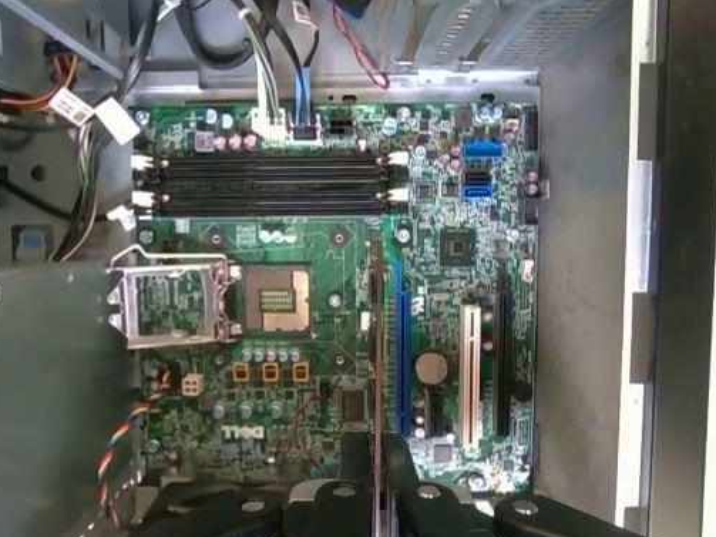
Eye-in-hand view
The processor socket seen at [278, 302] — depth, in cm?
34.3 centimetres
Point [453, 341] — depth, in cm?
34.9 centimetres
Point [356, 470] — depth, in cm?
13.4 centimetres
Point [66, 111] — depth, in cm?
30.1 centimetres
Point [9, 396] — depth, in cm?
22.2 centimetres
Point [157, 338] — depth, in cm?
32.4 centimetres
